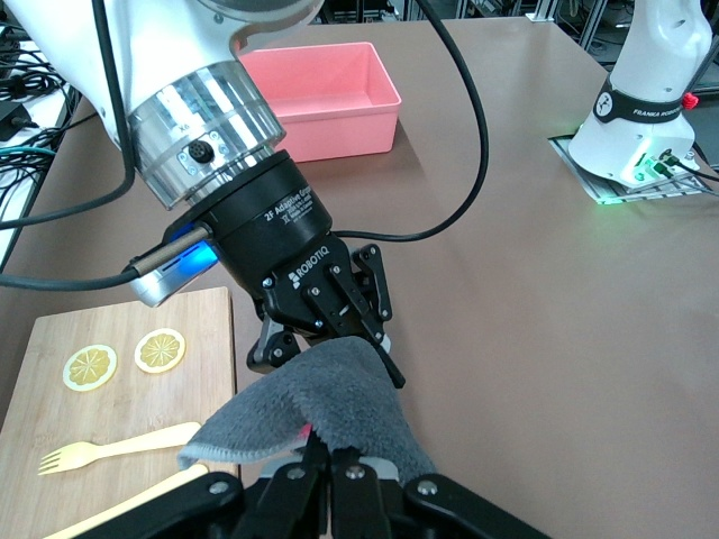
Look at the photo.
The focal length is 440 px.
The estimated depth of the spot at pixel column 397, row 184 from the camera is 79 centimetres.
From the lens, the spot at pixel column 61, row 199 is about 75 centimetres away.
The image puts the spot at pixel column 321, row 510 at a depth of 13 centimetres.
Relative to the camera, the spot at pixel column 220, row 129 sits at a depth of 27 centimetres.
Of the spot at pixel column 534, row 237 and the spot at pixel column 349, row 449, the lower depth value goes to the spot at pixel column 349, row 449.
